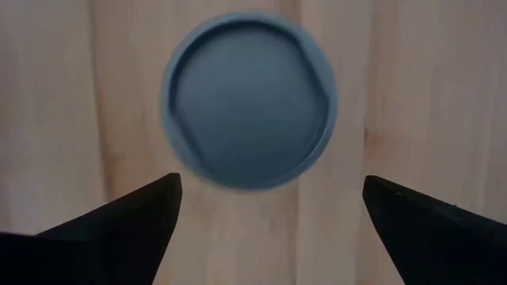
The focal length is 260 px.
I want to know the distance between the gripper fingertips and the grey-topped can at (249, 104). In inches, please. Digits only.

1.5

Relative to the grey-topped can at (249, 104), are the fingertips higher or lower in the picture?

lower

